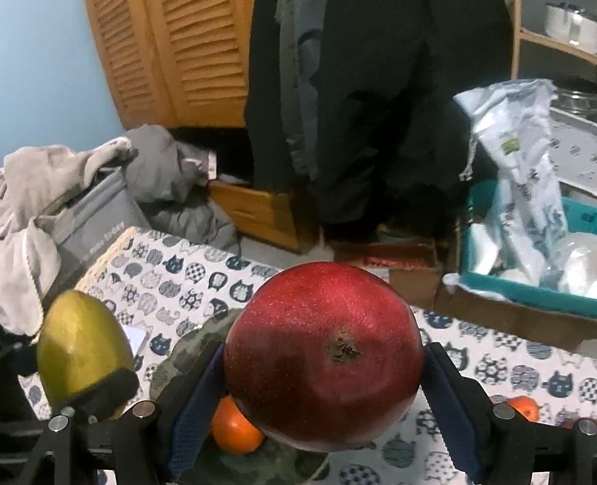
Q: What distance is pixel (x=439, y=285) from the camera at? Roughly is fine. Reply in plain English.
A: It's about 70cm away.
Q: Guess how far pixel (x=342, y=21) is from the lens. Roughly is fine. Reply in plain English.
A: Its depth is about 42cm.
Q: Camera distance of pixel (x=390, y=28)? Roughly is fine. Reply in plain English.
A: Maybe 40cm.
Q: Does the camera see pixel (x=555, y=291) at a greater distance than pixel (x=317, y=200)? True or false?
A: false
Q: How much is the distance from pixel (x=555, y=291) to pixel (x=317, y=200)? Roughly is fine. Reply in plain English.
A: It comes to 47cm.
Q: I'm checking: pixel (x=303, y=369) further than 20cm from the camera? True or false?
A: false
Q: Pixel (x=373, y=11): less than 80cm from camera? True or false?
A: true
Q: how far is it pixel (x=439, y=285) to pixel (x=342, y=21)
Roughly is fine. Reply in plain English.
A: They're about 60cm apart.
